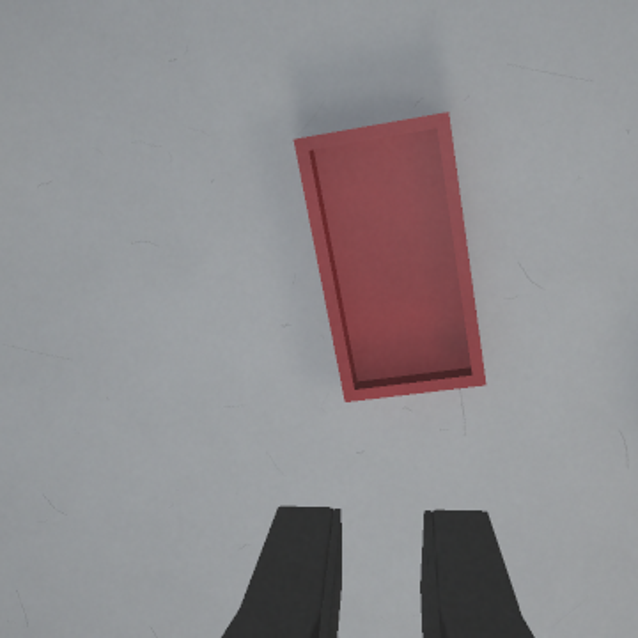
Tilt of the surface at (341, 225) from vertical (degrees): 90
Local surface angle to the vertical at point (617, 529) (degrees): 90
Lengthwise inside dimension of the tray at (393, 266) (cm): 8
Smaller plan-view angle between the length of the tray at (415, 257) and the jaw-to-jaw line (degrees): 79
